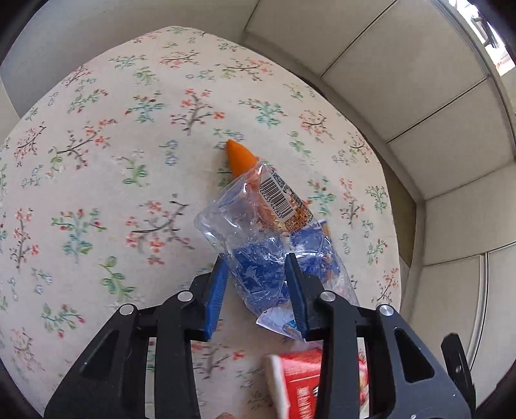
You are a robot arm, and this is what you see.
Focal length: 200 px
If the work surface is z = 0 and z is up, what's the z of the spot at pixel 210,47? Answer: 0.0 cm
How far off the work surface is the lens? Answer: 15.4 cm
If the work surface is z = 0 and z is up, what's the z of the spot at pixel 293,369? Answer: 3.1 cm
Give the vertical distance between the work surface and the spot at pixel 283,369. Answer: 2.9 cm
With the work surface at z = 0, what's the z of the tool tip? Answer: 2.9 cm
